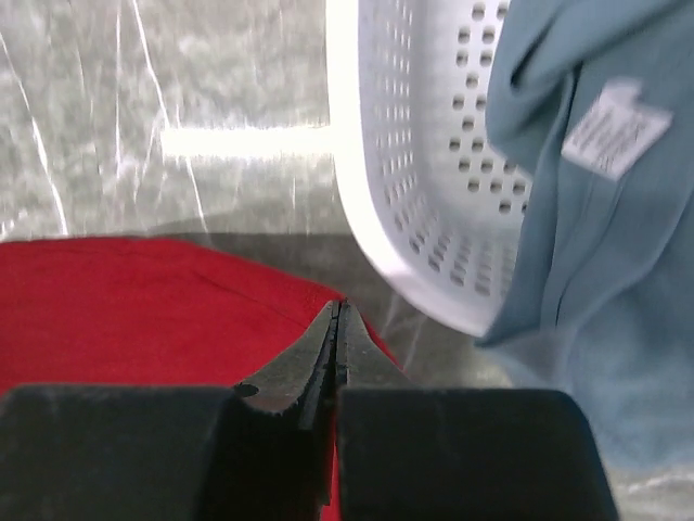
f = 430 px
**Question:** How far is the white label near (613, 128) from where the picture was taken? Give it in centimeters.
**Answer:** 12.6

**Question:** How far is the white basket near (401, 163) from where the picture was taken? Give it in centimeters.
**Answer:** 20.3

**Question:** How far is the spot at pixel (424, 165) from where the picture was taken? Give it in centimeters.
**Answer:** 23.1

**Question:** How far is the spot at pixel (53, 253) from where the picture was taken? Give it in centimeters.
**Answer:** 30.0

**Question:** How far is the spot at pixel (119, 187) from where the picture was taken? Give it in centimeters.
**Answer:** 28.2

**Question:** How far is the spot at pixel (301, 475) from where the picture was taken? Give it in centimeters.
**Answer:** 6.0

